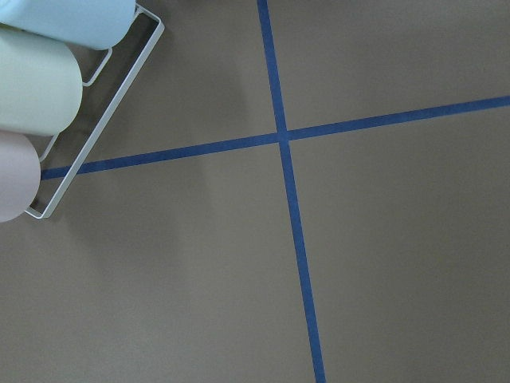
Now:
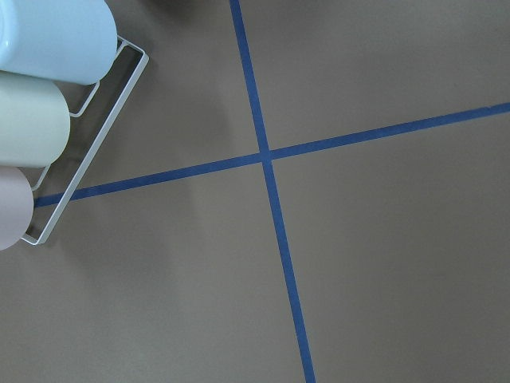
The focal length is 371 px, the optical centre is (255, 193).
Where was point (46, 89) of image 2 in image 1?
[58, 51]
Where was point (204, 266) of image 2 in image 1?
[214, 248]
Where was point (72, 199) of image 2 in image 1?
[79, 173]
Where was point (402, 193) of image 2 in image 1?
[424, 181]
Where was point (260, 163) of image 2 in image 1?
[276, 144]
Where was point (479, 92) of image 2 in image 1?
[509, 79]
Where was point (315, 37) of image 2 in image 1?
[341, 12]
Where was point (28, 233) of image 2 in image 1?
[32, 206]
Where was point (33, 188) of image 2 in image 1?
[40, 159]
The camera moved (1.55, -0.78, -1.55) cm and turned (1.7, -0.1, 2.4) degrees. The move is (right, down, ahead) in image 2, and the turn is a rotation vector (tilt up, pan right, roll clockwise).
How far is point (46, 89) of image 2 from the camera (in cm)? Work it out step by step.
In image 1: (58, 51)
Lens distortion: small
With the camera's turn undone = (58, 51) rotated by (-1.7, 0.1, -2.4) degrees = (55, 72)
Disparity in y = 72 - 89 = -17 px
Pixels from centre = 72 - 193 = -121 px
Depth = (focal length × move down - pixels from centre × move ahead) / disparity = (371 × (-0.78) - (-121) × (-1.55)) / (-17) = (-289.38 - 187.55) / (-17) = -476.93 / (-17) = 28.1 cm
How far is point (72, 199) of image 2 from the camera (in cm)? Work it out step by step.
In image 1: (79, 173)
Lens distortion: small
With the camera's turn undone = (79, 173) rotated by (-1.7, 0.1, -2.4) degrees = (79, 191)
Disparity in y = 191 - 199 = -8 px, too small to triangulate
Depth by eye ≈ 39.0 cm
